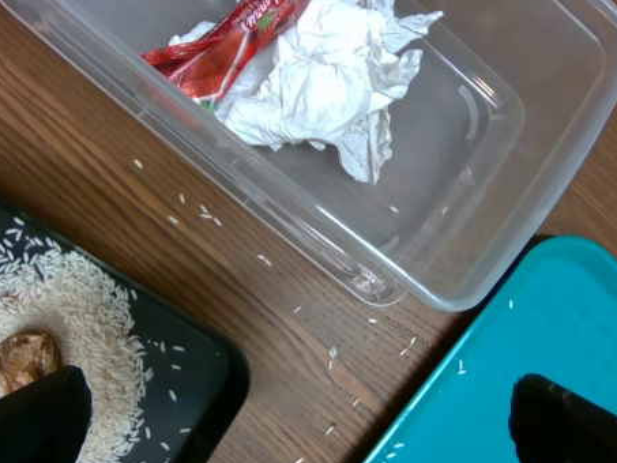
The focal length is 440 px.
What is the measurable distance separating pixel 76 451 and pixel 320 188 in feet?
0.711

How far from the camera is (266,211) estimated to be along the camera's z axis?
28.4 centimetres

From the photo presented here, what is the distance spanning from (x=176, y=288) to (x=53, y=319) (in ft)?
0.228

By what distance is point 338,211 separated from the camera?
0.944 ft

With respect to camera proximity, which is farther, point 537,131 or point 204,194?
point 537,131

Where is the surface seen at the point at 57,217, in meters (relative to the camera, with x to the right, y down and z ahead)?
(-0.150, -0.009, 0.262)

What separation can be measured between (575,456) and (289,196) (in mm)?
141

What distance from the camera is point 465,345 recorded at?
297 millimetres

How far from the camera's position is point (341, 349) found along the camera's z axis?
28.6 centimetres

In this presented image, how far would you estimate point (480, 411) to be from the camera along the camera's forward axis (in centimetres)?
29.7

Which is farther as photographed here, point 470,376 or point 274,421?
point 470,376

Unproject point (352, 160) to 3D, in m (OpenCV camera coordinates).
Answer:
(0.028, -0.046, 0.284)

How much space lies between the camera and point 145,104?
0.900 feet

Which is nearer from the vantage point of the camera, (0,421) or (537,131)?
(0,421)

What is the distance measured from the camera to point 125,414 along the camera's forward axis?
0.254 meters

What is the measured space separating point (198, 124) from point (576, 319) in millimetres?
293

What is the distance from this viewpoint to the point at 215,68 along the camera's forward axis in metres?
0.249

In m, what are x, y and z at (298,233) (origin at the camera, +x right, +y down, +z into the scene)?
(-0.006, 0.001, 0.287)

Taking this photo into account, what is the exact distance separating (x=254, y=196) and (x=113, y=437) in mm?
165

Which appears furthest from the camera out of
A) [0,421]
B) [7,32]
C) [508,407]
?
[508,407]

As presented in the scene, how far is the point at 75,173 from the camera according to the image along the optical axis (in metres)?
0.267

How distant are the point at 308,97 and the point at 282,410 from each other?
0.625 ft

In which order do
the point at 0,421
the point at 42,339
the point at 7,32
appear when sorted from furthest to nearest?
the point at 7,32 > the point at 42,339 > the point at 0,421
